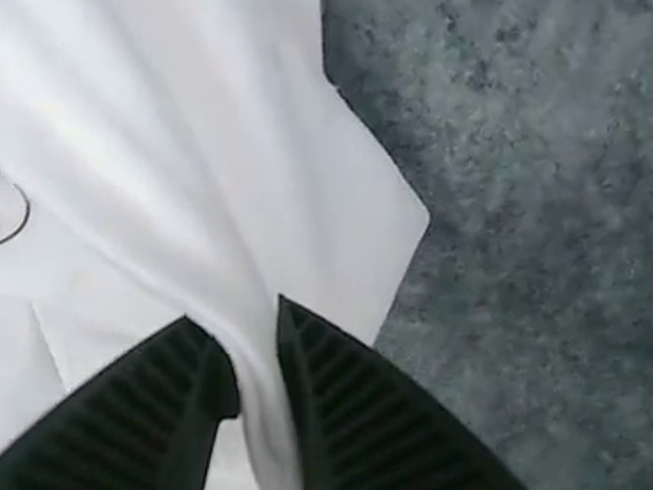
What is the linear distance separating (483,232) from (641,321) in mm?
51

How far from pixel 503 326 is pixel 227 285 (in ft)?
0.33

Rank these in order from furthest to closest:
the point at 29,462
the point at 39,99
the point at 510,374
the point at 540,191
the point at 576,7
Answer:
1. the point at 510,374
2. the point at 540,191
3. the point at 576,7
4. the point at 39,99
5. the point at 29,462

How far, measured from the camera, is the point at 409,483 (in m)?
0.09

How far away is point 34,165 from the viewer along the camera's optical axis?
134 mm

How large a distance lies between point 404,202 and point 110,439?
105 mm

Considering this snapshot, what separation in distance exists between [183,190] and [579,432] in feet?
0.48

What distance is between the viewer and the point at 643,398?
22.3cm

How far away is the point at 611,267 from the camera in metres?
0.20

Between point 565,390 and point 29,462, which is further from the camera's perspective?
point 565,390

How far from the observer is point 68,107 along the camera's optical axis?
132mm

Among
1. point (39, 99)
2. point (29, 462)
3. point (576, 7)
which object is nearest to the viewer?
point (29, 462)

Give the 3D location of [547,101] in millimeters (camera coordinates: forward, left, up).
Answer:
(181, -51, 33)

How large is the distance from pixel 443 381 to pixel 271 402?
10.3 centimetres

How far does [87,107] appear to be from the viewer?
0.433ft

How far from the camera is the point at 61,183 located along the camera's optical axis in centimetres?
13.4

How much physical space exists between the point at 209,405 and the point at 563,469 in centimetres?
15.2

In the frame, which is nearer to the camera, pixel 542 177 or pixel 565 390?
pixel 542 177

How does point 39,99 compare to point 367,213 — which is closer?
point 39,99

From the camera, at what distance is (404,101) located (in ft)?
0.59

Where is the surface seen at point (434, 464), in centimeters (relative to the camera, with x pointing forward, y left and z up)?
(9.6, -1.3, -2.5)

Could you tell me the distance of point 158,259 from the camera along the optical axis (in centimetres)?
13.2

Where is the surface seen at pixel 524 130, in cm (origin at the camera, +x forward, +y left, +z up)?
(18.4, -4.6, 2.7)
